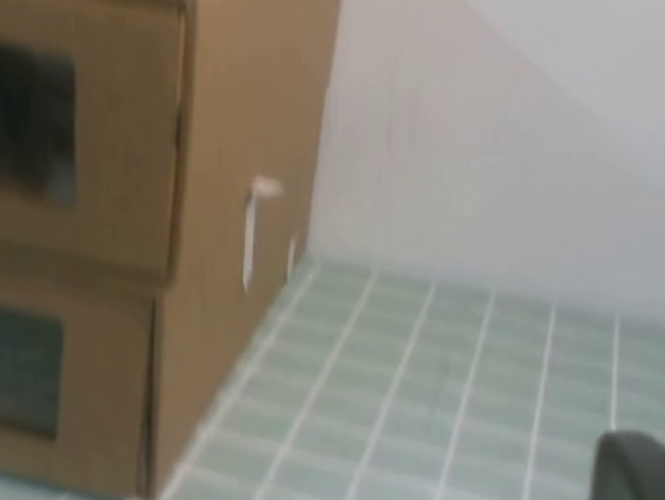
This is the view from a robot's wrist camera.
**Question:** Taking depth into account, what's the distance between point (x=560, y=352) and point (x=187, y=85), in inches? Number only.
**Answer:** 16.7

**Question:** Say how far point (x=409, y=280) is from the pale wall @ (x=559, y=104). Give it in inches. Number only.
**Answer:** 7.3

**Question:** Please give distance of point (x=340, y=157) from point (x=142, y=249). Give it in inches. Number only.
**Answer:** 14.4

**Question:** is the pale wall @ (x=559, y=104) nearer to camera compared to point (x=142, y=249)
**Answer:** no

